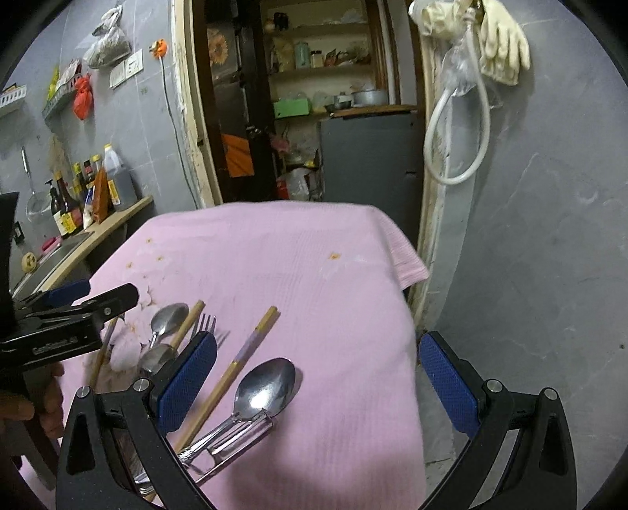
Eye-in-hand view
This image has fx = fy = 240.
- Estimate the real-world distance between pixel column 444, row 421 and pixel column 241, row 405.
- roughly 88.1 cm
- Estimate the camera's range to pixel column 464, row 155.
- roughly 53.6 cm
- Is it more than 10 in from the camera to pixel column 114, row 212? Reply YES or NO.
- YES
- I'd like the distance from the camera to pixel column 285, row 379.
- roughly 15.3 cm
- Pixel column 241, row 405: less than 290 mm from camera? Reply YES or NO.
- YES
